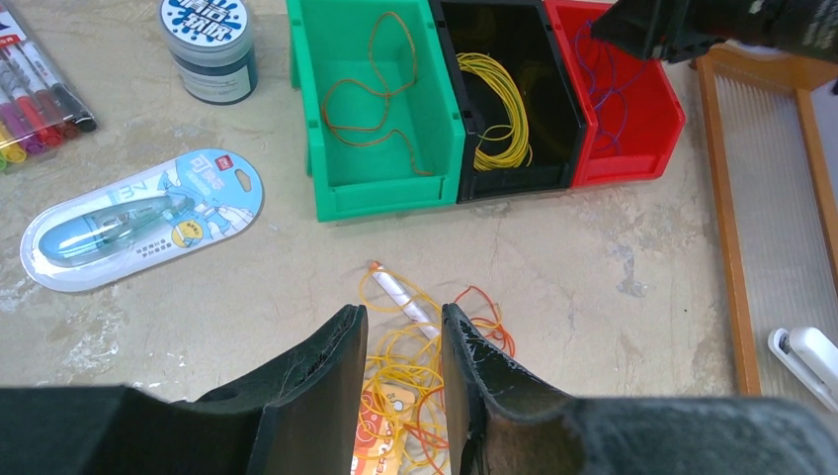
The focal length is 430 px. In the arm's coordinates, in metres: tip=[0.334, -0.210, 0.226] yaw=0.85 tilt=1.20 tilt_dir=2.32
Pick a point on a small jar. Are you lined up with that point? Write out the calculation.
Small jar: at (208, 30)
Going straight down, the gripper lands at: (343, 362)
Gap right in the picture ≈ -0.124 m
Gap up in the picture ≈ 0.228 m
Picture right, in the arm's axes = (cos(yaw), sin(yaw)) = (cos(0.85), sin(0.85)) = (0.660, 0.751)
Picture up, in the arm's axes = (-sin(yaw), cos(yaw)) = (-0.751, 0.660)
Move = gap right × picture right + gap up × picture up = -0.124 × (0.660, 0.751) + 0.228 × (-0.751, 0.660) = (-0.253, 0.057) m
Goal = tip + move = (0.334, -0.210) + (-0.253, 0.057) = (0.081, -0.153) m
Length of the move = √((-0.253)² + 0.057²) = 0.259 m
Lined up (within 0.02 m)? 0.259 ≥ 0.02, so no
